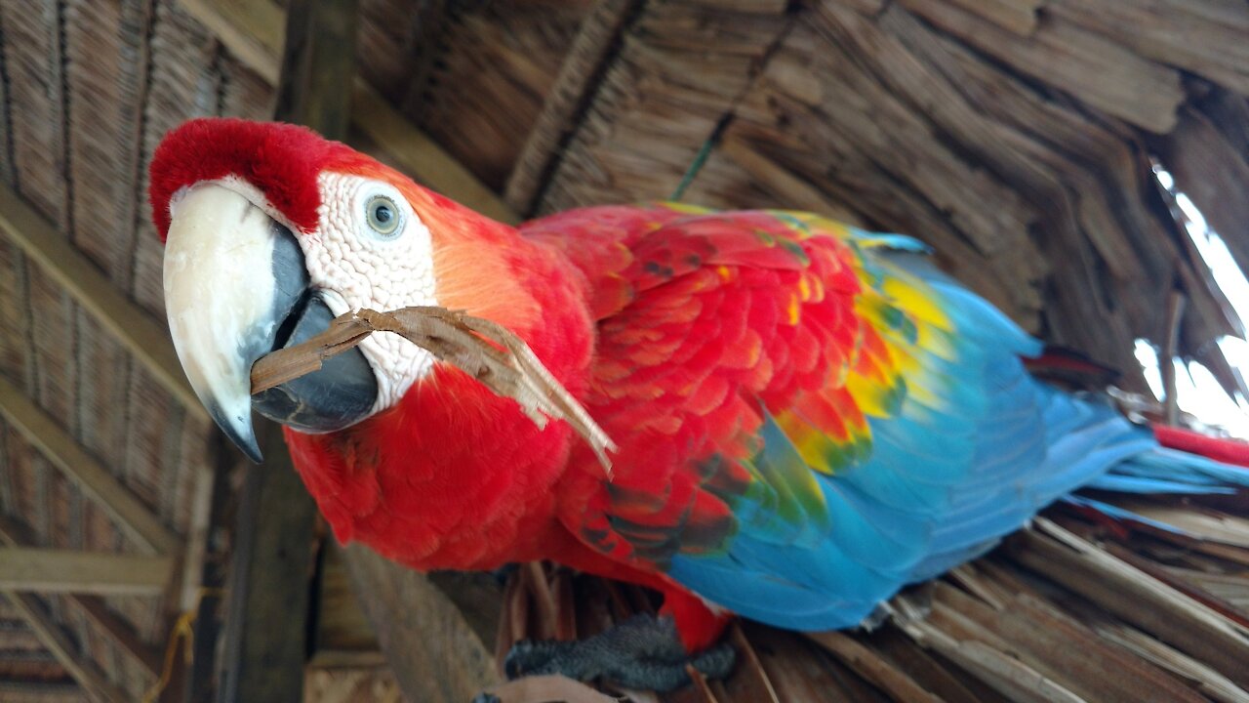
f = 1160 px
Input: Which lies at the greater depth: the spot at (374, 402) or the dried straw in beak seen at (451, 348)?
(A) the spot at (374, 402)
(B) the dried straw in beak seen at (451, 348)
Output: (A) the spot at (374, 402)
Input: Which lies at the greater depth: the spot at (534, 384) or the spot at (480, 420)?
(A) the spot at (534, 384)
(B) the spot at (480, 420)
Output: (B) the spot at (480, 420)
Input: Along the viewing direction, how far away is the spot at (516, 461)?
(A) 27.0 centimeters
(B) 102.9 centimeters
(C) 52.7 centimeters
(D) 13.8 centimeters
Output: (C) 52.7 centimeters
Input: Taking depth into account, what's the distance between the spot at (516, 461) and the dried straw in beak seen at (451, 348)?
(A) 66.5 centimeters
(B) 31.6 centimeters
(C) 15.0 centimeters
(D) 140.1 centimeters
Output: (C) 15.0 centimeters
